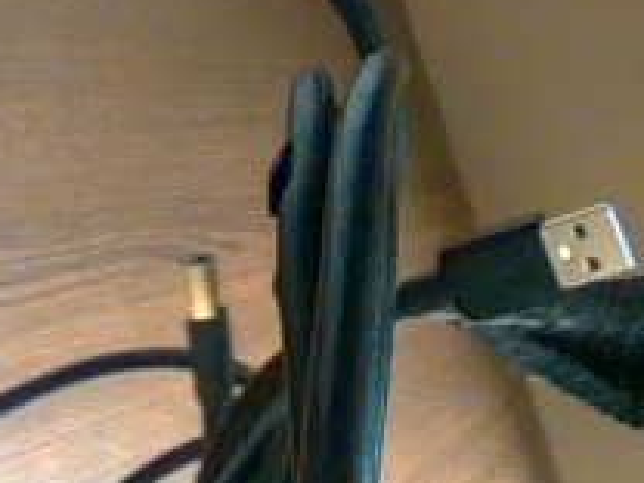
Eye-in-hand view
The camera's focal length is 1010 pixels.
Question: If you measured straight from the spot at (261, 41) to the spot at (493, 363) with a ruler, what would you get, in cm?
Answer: 37.4 cm.

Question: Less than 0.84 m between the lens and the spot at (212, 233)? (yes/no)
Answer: Yes.

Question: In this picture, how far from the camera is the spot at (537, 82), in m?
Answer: 0.935 m.

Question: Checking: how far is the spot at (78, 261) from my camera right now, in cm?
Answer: 55.6 cm.

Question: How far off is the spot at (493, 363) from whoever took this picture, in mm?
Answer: 929 mm.

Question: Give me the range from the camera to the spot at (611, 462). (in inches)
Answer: 36.9 in.

